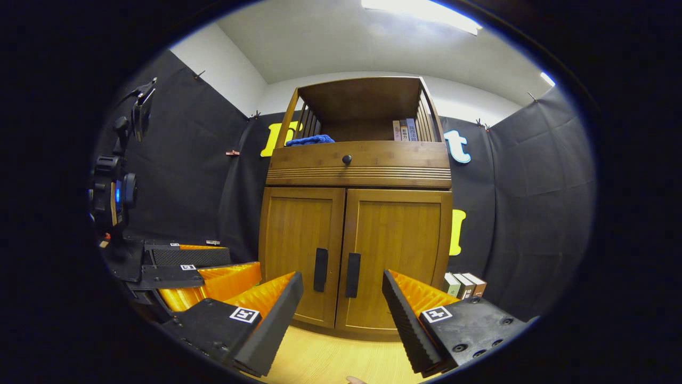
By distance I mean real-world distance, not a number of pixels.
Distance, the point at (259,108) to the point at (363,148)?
203.1 cm

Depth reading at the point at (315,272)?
39.1 cm

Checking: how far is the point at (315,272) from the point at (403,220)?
26.7 cm

